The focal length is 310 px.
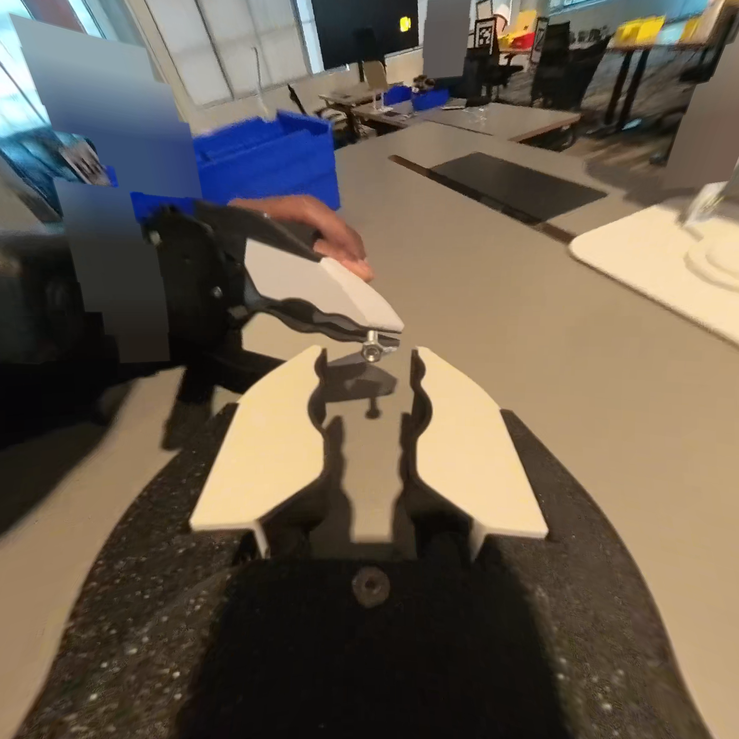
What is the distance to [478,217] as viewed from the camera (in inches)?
14.77

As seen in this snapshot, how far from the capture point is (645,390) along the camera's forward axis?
194mm

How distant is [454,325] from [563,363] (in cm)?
8.4

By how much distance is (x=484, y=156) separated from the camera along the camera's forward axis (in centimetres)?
50.8

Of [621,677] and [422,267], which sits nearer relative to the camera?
[621,677]

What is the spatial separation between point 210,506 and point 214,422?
0.03 meters

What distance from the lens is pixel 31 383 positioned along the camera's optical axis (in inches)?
9.94

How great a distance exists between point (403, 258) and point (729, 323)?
0.857ft

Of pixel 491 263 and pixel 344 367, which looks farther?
pixel 491 263

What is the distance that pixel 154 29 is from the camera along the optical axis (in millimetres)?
4074

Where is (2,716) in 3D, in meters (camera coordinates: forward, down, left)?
(0.138, 0.154, 0.163)

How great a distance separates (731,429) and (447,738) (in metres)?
0.23

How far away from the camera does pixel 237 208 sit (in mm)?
155

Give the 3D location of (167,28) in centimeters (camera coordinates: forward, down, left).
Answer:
(420.2, -462.5, 274.2)

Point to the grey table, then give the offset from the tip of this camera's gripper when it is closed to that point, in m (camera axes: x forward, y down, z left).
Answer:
(540, 380), offset (0.068, 0.018, -0.117)

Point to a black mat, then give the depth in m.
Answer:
(515, 184), 0.419 m

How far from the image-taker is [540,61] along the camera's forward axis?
2.87 metres

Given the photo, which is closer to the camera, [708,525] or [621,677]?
[621,677]

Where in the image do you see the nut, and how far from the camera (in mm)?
(372, 352), 148 mm

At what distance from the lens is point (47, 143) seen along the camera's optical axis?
3286mm
